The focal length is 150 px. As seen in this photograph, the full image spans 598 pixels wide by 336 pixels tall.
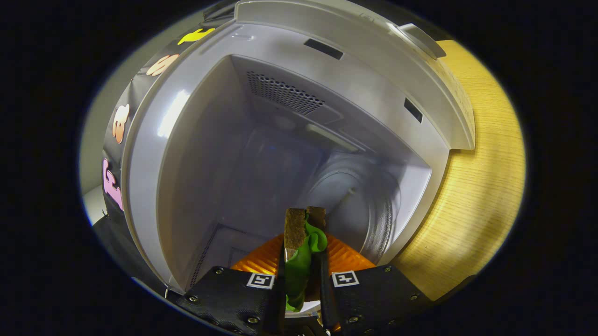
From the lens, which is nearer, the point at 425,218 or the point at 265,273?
the point at 265,273

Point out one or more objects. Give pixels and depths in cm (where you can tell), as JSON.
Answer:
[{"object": "white microwave", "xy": [289, 60]}, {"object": "vent grille", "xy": [285, 95]}, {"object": "toy sandwich", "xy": [301, 233], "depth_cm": 10.5}, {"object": "round glass turntable", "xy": [355, 195]}, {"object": "light wooden tabletop", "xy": [486, 186]}]

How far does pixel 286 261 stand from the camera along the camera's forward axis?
0.086m

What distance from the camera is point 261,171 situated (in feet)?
1.103

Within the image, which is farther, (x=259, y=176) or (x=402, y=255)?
(x=259, y=176)

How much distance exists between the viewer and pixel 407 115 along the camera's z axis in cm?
9.1

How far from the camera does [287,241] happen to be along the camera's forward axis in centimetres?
10.1

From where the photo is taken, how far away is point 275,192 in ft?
1.147

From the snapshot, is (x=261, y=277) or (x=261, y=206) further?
(x=261, y=206)

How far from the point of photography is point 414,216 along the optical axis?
0.377 feet

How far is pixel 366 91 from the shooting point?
0.272ft

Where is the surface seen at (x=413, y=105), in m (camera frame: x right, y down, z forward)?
(0.089, -0.064, 0.087)

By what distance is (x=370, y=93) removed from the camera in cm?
8.3

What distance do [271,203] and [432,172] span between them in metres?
0.325

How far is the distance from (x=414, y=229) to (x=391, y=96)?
0.480 feet

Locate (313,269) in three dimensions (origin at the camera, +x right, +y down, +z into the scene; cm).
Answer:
(0.7, 7.3, 8.4)

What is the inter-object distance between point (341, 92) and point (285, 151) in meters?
0.262

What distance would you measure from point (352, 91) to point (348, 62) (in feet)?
0.087
